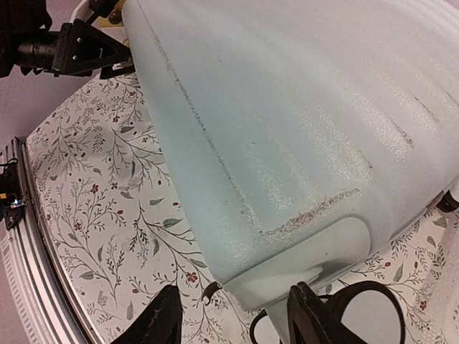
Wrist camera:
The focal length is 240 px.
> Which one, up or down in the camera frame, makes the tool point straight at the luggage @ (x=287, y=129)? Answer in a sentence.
To aim directly at the luggage @ (x=287, y=129), the end effector must shift, in its own camera frame, up.
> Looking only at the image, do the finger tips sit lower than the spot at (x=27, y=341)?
No.
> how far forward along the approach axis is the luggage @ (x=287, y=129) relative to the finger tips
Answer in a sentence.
In the gripper's forward direction, the gap from the tips to the luggage @ (x=287, y=129) measures 2.0 in.
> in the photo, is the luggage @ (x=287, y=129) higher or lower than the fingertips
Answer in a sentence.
In the photo, the luggage @ (x=287, y=129) appears higher than the fingertips.
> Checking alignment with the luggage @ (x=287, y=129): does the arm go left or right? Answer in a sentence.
To bring the tool in line with the luggage @ (x=287, y=129), nudge it right.
